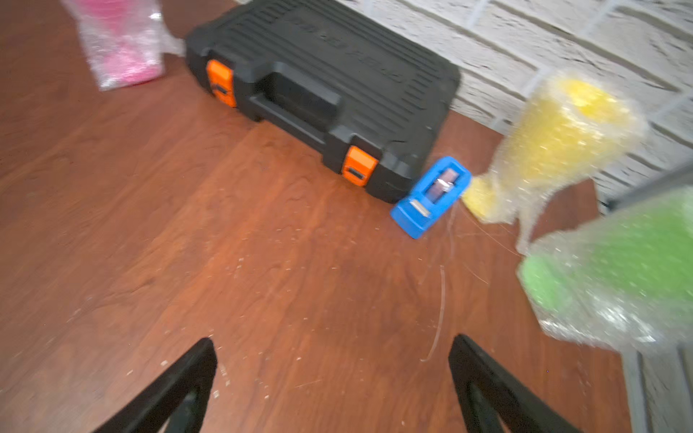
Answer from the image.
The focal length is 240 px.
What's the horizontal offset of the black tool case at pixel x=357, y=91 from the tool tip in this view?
right: 2.9 cm
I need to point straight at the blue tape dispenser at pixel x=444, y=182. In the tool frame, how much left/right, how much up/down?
right: 14.3 cm, then down: 2.2 cm
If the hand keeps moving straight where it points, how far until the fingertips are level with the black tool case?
roughly 30.5 cm
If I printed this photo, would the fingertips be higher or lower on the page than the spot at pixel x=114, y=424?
higher
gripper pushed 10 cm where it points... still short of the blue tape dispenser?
yes
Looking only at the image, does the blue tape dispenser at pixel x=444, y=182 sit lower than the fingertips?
no
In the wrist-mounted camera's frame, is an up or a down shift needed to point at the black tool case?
up
